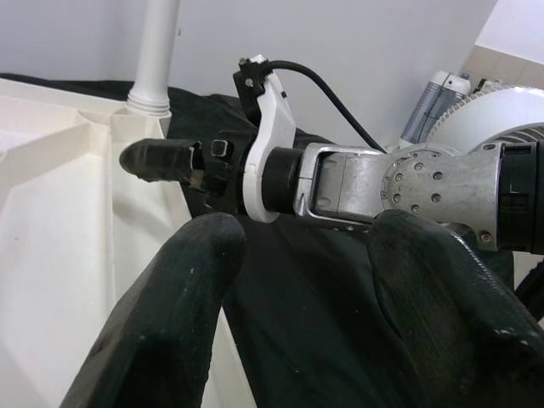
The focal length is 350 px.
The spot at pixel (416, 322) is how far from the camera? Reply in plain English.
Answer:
74 millimeters.
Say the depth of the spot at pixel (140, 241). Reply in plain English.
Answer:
About 258 millimeters.
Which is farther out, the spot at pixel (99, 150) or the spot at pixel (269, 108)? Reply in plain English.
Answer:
The spot at pixel (99, 150), by depth.
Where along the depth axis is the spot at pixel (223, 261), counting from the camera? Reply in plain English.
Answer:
Estimated at 82 millimeters.
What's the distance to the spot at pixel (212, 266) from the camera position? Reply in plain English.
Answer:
74 millimeters from the camera.
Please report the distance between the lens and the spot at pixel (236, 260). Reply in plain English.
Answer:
Its depth is about 94 millimeters.
